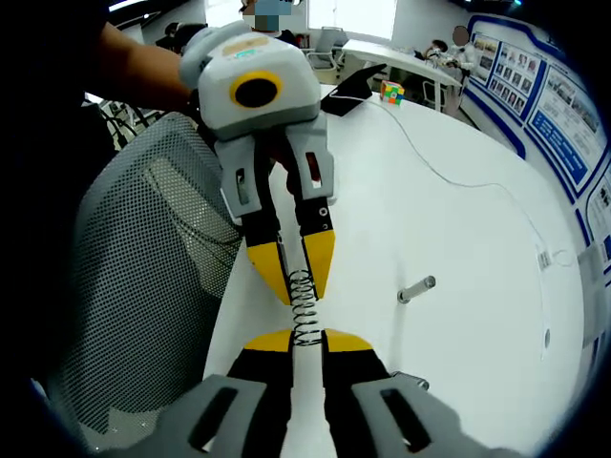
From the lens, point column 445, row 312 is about 7.3 inches away.
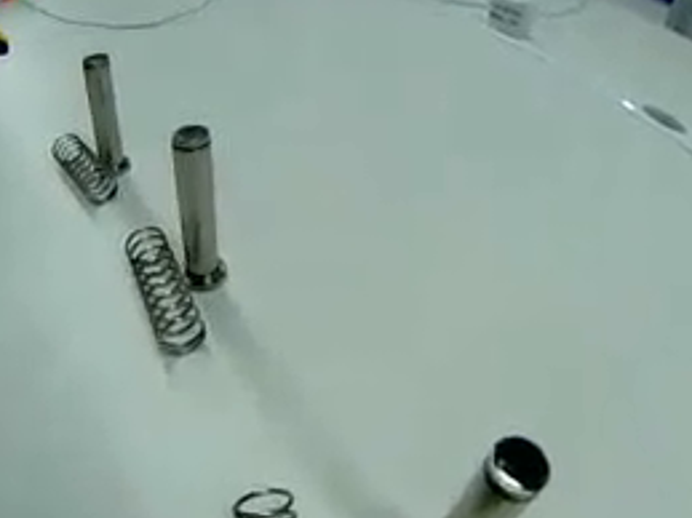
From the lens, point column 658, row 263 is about 9.5 inches away.
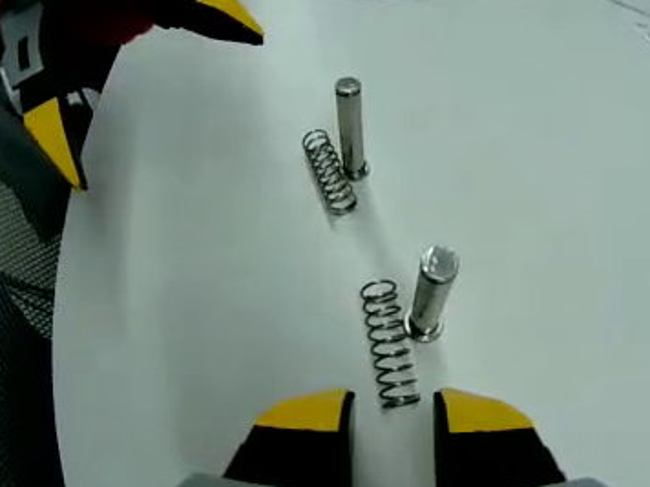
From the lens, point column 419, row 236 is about 7.1 inches away.
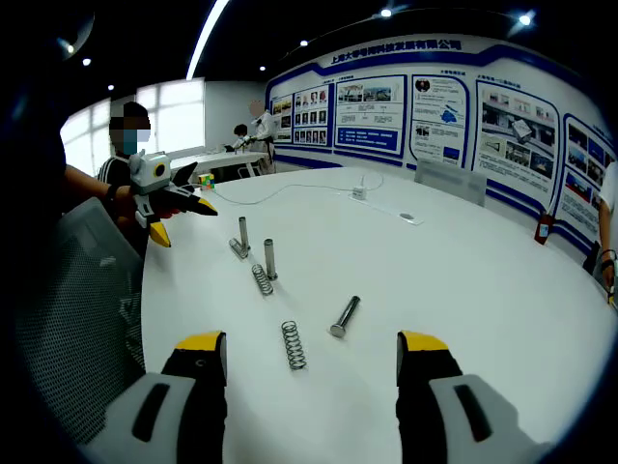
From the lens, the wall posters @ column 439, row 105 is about 56.7 inches away.
